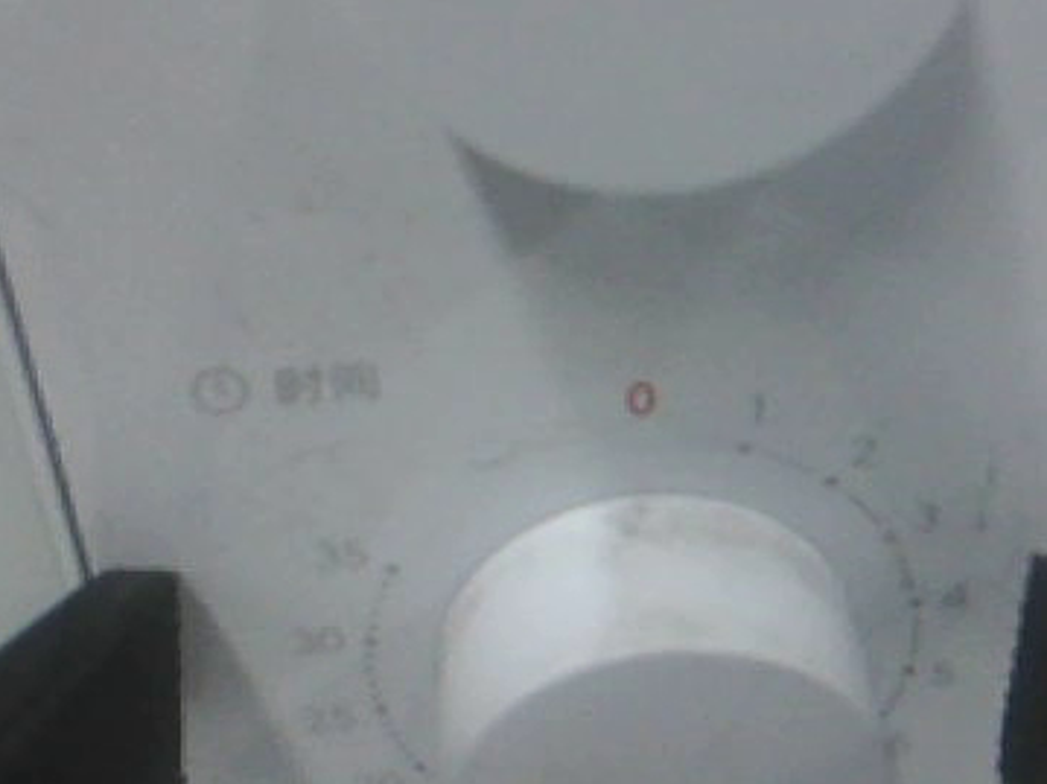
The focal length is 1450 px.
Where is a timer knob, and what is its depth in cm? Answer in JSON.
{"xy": [666, 767], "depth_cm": 11.3}
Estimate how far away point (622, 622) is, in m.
0.110
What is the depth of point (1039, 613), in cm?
11.4
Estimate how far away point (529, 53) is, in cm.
8.2
